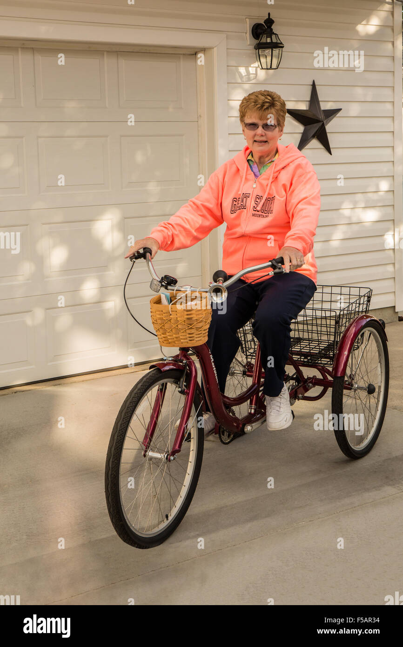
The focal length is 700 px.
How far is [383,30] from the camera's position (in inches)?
257

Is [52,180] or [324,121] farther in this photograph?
[324,121]

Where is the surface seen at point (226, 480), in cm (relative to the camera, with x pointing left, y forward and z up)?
(-13, 349, -79)

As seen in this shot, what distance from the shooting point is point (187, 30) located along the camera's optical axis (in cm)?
531

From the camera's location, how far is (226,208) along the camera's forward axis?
11.4 ft

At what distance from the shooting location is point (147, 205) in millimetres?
5457

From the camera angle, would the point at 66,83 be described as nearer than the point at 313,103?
Yes

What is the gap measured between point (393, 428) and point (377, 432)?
34 centimetres

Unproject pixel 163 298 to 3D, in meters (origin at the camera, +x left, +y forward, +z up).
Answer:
(0.15, 2.75, 0.10)

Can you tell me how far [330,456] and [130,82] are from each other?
10.4 ft

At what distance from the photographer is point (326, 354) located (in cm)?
356

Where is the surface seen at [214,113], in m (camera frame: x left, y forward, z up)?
(-0.10, 5.52, 1.66)

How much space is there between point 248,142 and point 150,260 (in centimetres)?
85

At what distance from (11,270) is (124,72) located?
1704 mm

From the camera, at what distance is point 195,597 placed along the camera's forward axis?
2518 millimetres

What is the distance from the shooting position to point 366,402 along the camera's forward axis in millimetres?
3975

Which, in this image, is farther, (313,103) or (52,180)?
(313,103)

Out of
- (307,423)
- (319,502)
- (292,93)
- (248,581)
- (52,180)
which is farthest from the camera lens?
(292,93)

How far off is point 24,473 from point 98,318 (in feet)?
6.31

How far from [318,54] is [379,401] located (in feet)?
11.7

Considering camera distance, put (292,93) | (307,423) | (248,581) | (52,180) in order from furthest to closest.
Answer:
(292,93), (52,180), (307,423), (248,581)

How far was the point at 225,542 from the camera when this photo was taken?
2898 millimetres

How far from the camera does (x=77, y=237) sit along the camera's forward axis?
5168 millimetres
